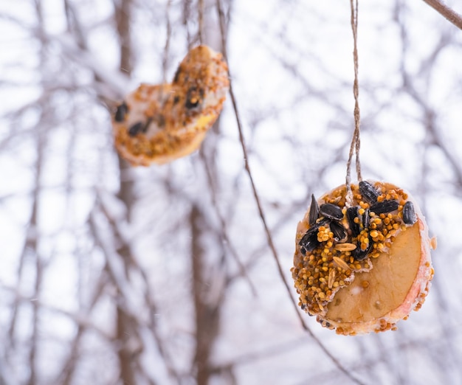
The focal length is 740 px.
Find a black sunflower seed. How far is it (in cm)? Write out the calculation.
Pixel: (314, 211)
Edges: (312, 225), (314, 194)
Size in the image = √((314 − 312)² + (225 − 194)²) = 31 px
Actual size ≈ 1.2 cm
Depth = focal length × actual size ÷ size in the image = 740 × 1.2 ÷ 31 = 28.6 cm
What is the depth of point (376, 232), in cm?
27.1
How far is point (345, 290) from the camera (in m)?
0.277
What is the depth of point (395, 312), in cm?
26.7
